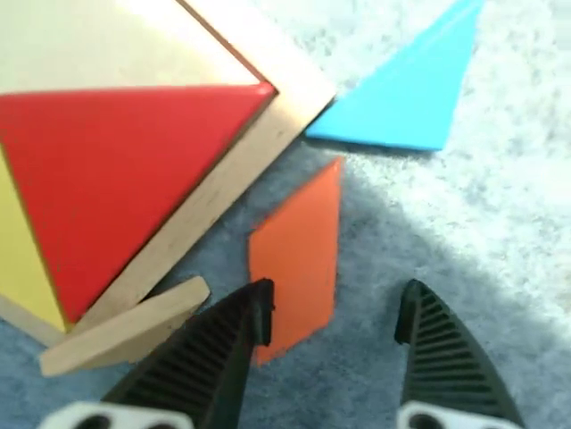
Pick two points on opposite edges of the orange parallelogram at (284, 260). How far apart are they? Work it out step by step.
Real size ≈ 2.7 cm
Edges: (246, 258), (336, 263)
Size in the image = √((336 - 246)² + (263 - 258)²) = 90 px
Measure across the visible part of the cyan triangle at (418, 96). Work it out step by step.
Real size ≈ 2.3 cm
Edges: (388, 60), (449, 134)
Size in the image = √((449 - 388)² + (134 - 60)²) = 96 px
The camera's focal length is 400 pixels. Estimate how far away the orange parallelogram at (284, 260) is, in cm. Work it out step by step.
Distance from the camera = focal length · real size / size in the image = 400 · 2.7 / 90 = 12.0 cm
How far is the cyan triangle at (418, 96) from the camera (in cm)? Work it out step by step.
Distance from the camera = focal length · real size / size in the image = 400 · 2.3 / 96 = 9.6 cm
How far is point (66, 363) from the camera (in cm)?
11.2
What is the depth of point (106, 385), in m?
0.148
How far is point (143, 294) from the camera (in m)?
0.120
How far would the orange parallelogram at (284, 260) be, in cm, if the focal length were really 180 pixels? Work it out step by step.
Distance from the camera = focal length · real size / size in the image = 180 · 2.7 / 90 = 5.4 cm
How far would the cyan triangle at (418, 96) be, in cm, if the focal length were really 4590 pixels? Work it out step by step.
Distance from the camera = focal length · real size / size in the image = 4590 · 2.3 / 96 = 110.0 cm
